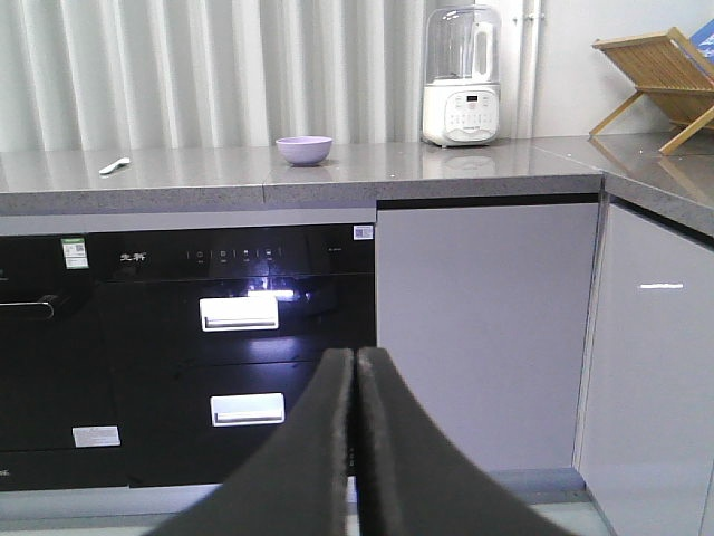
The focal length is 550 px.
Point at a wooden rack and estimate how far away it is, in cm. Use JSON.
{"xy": [657, 83], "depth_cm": 150.0}
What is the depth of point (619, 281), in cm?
110.2
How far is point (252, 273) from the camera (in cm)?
118.1
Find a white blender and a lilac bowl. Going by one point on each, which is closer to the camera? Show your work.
White blender: pixel (460, 78), depth: about 154.2 cm
Lilac bowl: pixel (304, 149), depth: about 127.1 cm
Compare the depths: 127.1 < 154.2
Answer: lilac bowl
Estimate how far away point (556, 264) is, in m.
1.194
